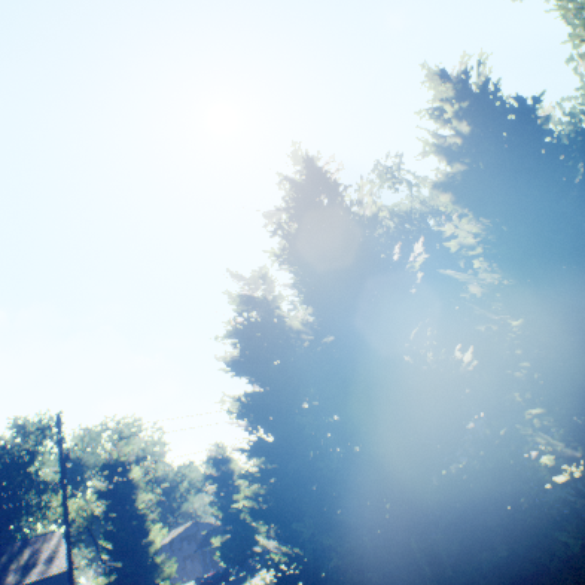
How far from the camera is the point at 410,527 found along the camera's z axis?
11199mm

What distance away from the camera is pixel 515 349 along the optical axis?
8.57m

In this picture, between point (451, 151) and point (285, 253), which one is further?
point (285, 253)

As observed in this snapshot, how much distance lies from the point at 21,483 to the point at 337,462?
67.3m

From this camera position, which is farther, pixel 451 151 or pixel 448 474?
pixel 448 474

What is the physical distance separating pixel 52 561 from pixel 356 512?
52269 millimetres

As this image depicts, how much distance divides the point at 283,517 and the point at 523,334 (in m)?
8.56

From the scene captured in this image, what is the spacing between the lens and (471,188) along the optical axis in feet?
31.5

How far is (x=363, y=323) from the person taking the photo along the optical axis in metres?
11.6

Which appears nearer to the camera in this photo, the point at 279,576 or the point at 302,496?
the point at 279,576

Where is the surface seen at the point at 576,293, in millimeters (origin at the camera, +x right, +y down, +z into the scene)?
(5334, 29, 8268)

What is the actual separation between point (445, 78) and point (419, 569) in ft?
34.7

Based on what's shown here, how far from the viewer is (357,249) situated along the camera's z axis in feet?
40.9

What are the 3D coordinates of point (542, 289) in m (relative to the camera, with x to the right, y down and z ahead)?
(4.56, -0.06, 8.11)

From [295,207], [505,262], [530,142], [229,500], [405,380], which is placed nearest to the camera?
[505,262]

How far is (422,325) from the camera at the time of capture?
38.4 feet

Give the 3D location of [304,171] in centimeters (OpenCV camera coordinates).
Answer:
(43, -367, 1436)

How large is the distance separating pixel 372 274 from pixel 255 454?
663 centimetres

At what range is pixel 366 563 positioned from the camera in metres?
9.19

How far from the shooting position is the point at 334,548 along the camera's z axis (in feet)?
44.3

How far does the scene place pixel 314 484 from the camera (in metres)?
14.7

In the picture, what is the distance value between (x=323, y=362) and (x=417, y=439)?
2.91 meters

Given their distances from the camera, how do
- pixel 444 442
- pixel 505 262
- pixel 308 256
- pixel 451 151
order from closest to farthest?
pixel 505 262 → pixel 451 151 → pixel 444 442 → pixel 308 256
